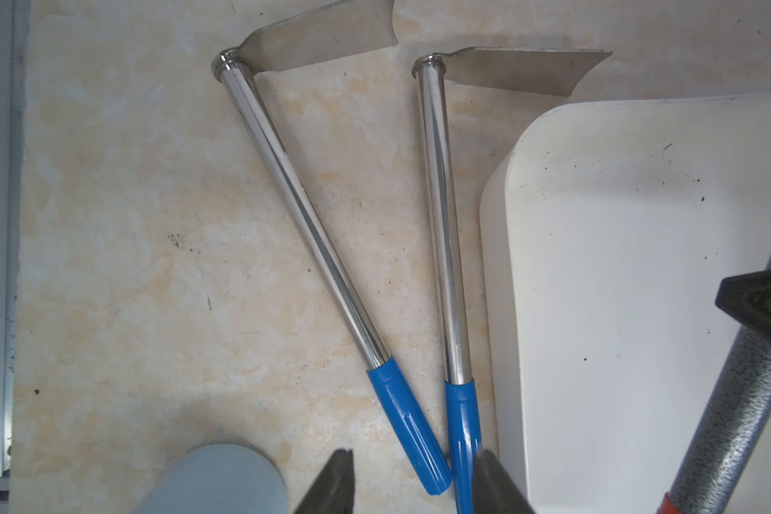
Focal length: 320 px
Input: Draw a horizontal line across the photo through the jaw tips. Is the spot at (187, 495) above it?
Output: No.
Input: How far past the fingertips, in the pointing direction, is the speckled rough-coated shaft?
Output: 5.0 cm or so.
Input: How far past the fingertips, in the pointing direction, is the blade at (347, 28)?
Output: 21.9 cm or so.
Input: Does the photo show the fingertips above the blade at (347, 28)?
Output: No.
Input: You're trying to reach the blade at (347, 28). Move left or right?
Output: For the blade at (347, 28), it's left.
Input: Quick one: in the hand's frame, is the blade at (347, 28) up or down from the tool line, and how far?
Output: 13.1 cm up in the tool frame.
